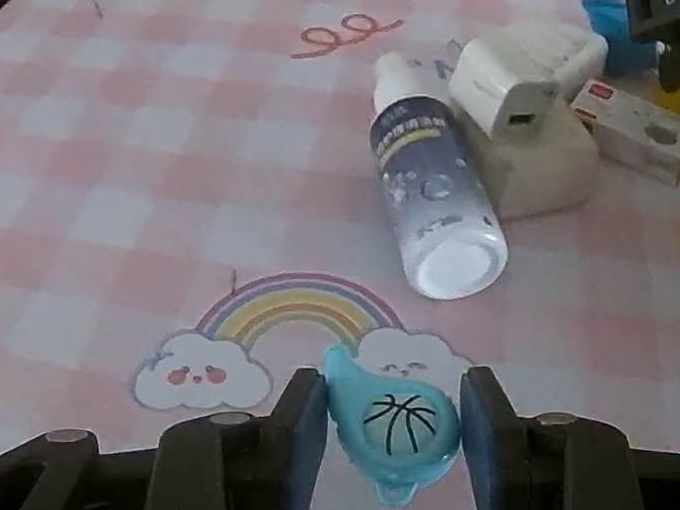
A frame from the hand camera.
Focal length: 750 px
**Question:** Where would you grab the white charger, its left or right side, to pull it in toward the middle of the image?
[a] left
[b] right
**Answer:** a

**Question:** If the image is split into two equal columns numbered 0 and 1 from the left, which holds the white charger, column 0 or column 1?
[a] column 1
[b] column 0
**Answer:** a

